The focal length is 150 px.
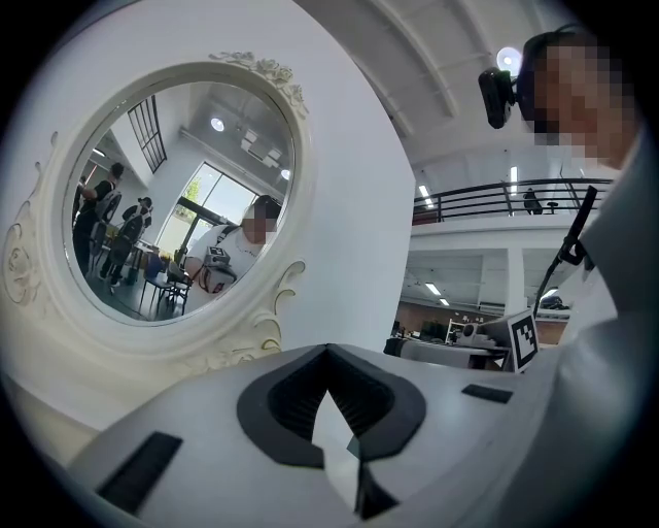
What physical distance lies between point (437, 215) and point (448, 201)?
42.4 centimetres

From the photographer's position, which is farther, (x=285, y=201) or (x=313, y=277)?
(x=313, y=277)

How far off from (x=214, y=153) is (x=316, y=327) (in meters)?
0.472

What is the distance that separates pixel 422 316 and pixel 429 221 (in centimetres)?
430.7

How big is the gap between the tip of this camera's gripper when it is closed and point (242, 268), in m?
0.223

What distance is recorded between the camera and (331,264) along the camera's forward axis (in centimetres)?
42.6

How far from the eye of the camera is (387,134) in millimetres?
667

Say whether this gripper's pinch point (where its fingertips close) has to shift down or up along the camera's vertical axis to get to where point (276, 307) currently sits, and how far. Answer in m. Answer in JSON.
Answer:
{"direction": "down", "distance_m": 0.033}

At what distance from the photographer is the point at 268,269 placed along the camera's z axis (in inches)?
10.51

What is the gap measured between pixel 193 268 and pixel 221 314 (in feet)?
0.313

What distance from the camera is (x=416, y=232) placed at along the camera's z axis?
2699 mm

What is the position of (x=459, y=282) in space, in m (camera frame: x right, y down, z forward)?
(3.589, 0.514, 3.578)

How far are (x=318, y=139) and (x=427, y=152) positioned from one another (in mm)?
4751

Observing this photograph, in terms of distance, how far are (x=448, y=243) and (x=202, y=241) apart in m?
2.993

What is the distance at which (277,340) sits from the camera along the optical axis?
0.953 ft

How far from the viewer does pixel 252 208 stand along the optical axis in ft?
0.926

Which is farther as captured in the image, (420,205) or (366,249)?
(420,205)

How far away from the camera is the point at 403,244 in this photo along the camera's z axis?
751mm

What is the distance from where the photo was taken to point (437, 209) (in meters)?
2.695

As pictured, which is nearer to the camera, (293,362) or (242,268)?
(293,362)

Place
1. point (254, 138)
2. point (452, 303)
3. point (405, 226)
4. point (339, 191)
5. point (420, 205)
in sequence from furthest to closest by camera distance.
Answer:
point (452, 303)
point (420, 205)
point (405, 226)
point (339, 191)
point (254, 138)

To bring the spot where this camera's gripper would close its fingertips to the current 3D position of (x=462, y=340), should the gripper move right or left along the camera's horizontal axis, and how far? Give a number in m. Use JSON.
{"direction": "right", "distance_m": 0.171}

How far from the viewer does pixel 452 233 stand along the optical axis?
2205mm

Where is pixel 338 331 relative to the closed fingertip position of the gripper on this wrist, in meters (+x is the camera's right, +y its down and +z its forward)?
(0.016, 0.156, 0.345)

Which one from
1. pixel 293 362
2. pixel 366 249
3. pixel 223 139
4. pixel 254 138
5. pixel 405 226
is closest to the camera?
pixel 293 362

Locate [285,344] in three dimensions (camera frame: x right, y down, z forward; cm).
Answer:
(-10.7, 19.6, 34.2)

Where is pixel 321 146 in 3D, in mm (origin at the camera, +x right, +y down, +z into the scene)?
(-25, -336, 387)
